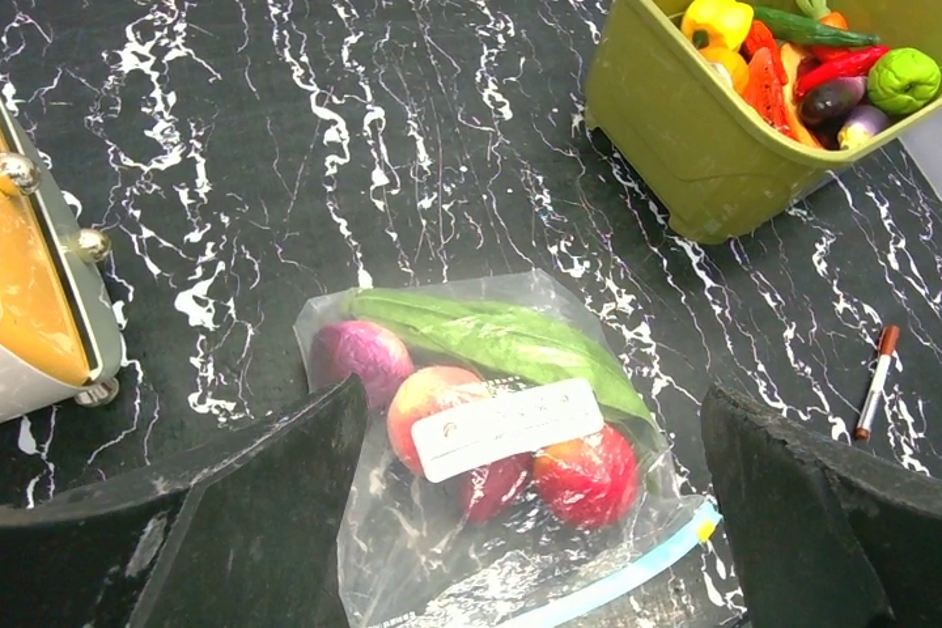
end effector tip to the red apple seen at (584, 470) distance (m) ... 0.236
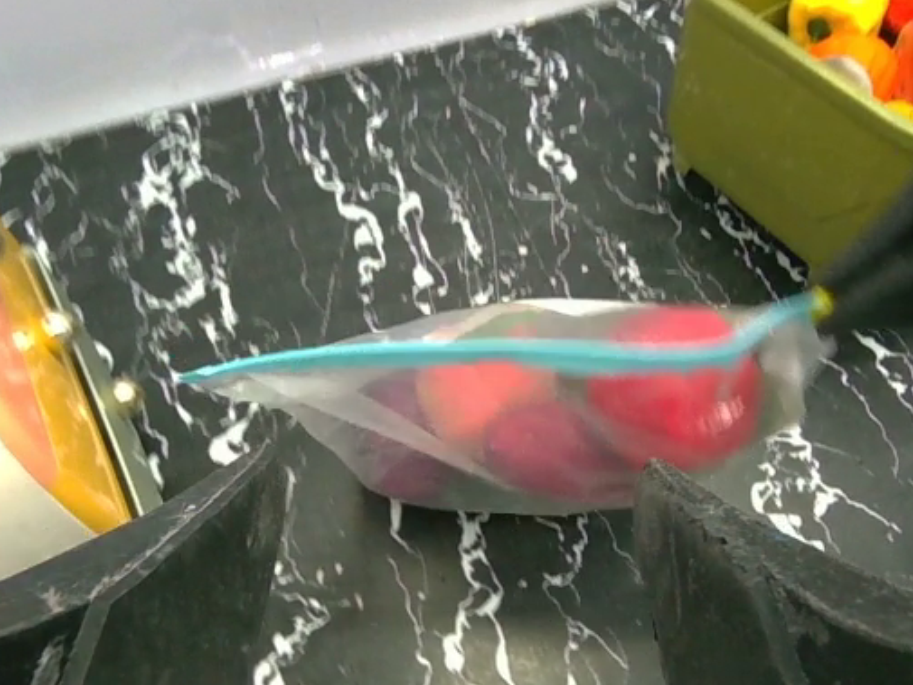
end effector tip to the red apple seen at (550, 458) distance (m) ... 0.178
